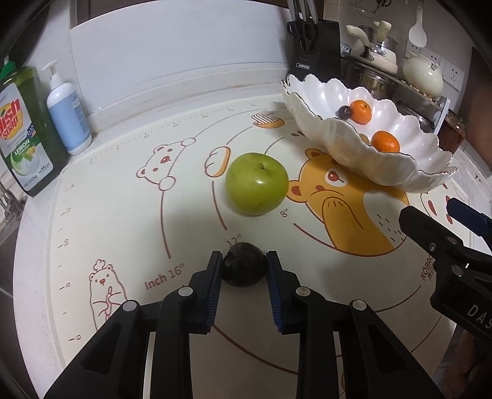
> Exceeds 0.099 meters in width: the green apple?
no
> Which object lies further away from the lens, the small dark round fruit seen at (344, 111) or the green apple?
the small dark round fruit
